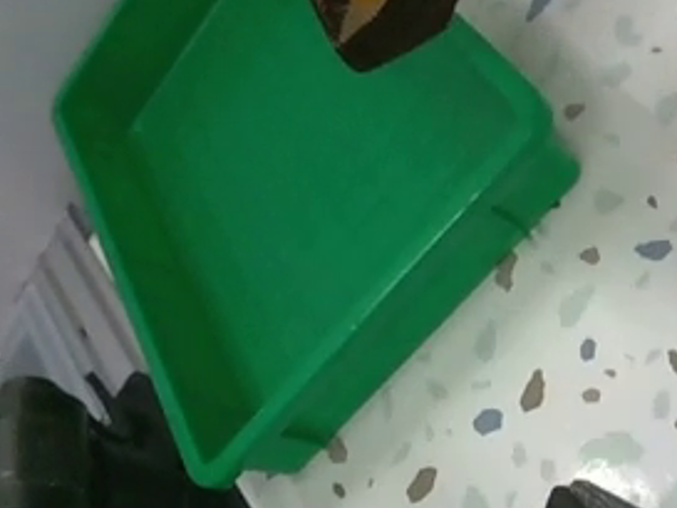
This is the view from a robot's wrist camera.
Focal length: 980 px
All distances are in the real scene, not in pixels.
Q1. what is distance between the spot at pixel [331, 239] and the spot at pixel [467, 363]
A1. approx. 5.0in

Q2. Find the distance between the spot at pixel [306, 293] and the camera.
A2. approx. 21.8in

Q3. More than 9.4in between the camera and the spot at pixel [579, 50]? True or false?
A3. true

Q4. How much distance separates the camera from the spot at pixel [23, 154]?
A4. approx. 29.0in

